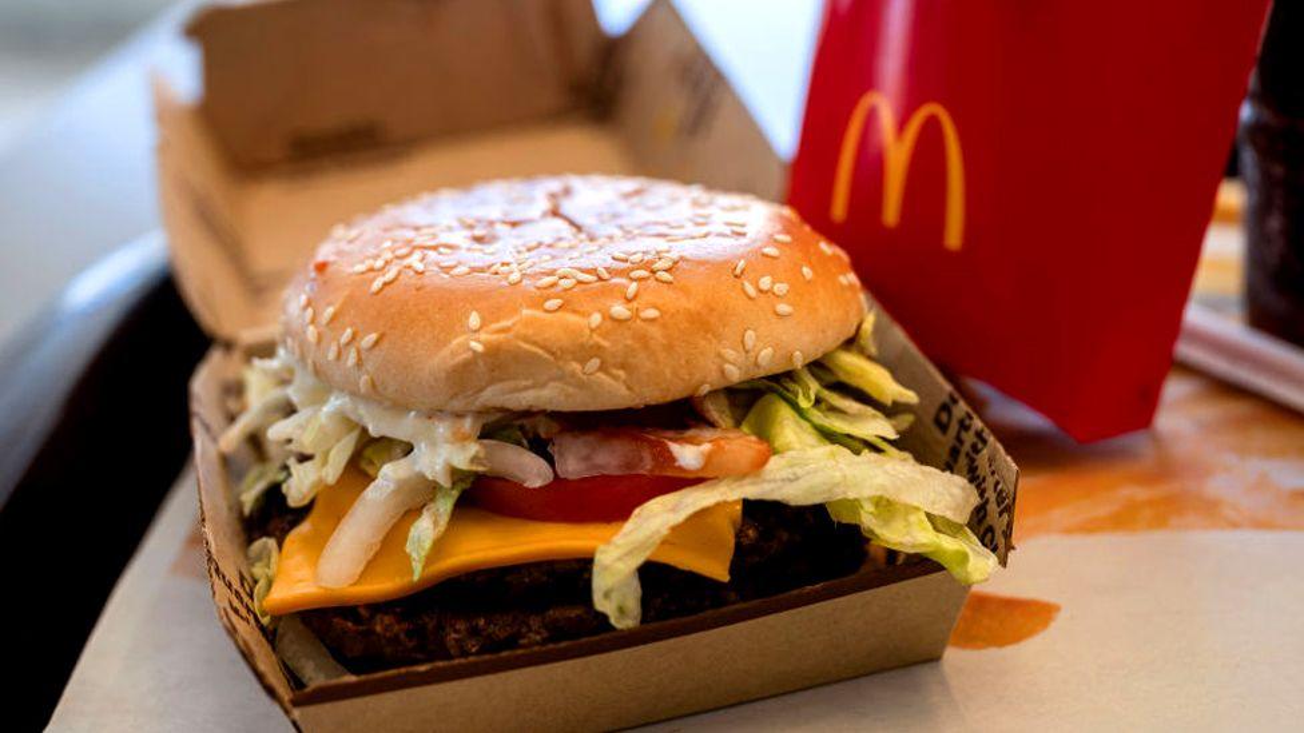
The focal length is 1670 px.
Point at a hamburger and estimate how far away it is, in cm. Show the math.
Location: (572, 422)
Endpoints: (225, 449), (914, 395)
Size in the image = sqrt((914 - 225)^2 + (449 - 395)^2) = 691 px
True size: about 12.3 cm
Depth = focal length * true size / size in the image = 1670 * 12.3 / 691 = 29.7 cm
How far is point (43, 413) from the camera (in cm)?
34.5
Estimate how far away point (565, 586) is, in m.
0.29
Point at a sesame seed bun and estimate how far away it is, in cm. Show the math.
Location: (567, 297)
Endpoints: (286, 309), (855, 285)
Size in the image = sqrt((855 - 286)^2 + (309 - 285)^2) = 570 px
True size: about 10.3 cm
Depth = focal length * true size / size in the image = 1670 * 10.3 / 570 = 30.2 cm
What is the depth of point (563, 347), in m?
0.29
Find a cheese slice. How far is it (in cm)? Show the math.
Location: (476, 548)
Endpoints: (279, 564), (732, 536)
Size in the image = sqrt((732 - 279)^2 + (564 - 536)^2) = 454 px
True size: about 7.9 cm
Depth = focal length * true size / size in the image = 1670 * 7.9 / 454 = 29.1 cm
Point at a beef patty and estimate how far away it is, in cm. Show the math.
Location: (567, 593)
Endpoints: (305, 620), (861, 550)
Size in the image = sqrt((861 - 305)^2 + (620 - 550)^2) = 560 px
True size: about 9.8 cm
Depth = focal length * true size / size in the image = 1670 * 9.8 / 560 = 29.2 cm
